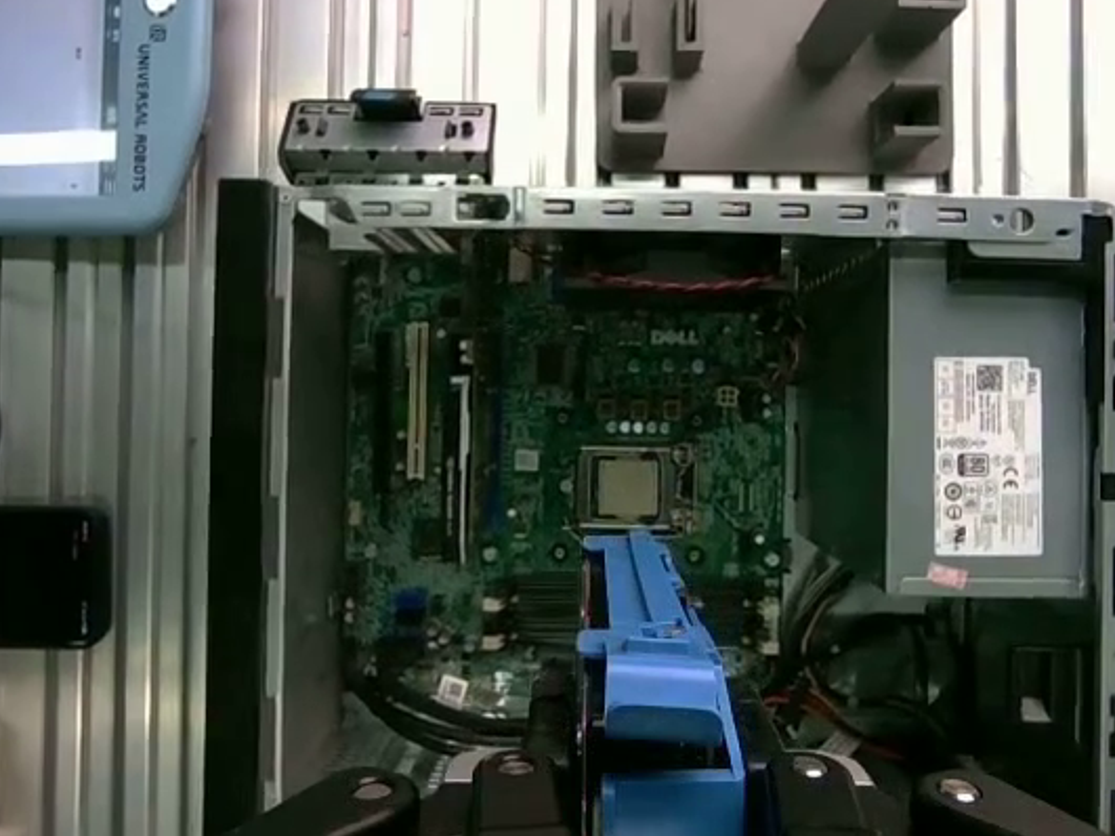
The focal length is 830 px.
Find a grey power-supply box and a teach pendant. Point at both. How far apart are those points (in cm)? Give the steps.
Grey power-supply box: at (987, 433), depth ≈ 32.3 cm
Teach pendant: at (53, 32), depth ≈ 44.8 cm
Gap in the image plane ≈ 49.6 cm
Depth gap = 44.8 − 32.3 = 12.5 cm
Straight-line distance = √(gap in the image plane² + depth gap²) = √(49.6² + 12.5²) = 51.2 cm
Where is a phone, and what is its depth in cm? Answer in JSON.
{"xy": [9, 580], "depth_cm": 46.3}
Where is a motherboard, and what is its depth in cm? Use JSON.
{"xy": [597, 410], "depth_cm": 45.5}
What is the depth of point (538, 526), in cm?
45.9
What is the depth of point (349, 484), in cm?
46.0
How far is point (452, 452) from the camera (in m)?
0.39
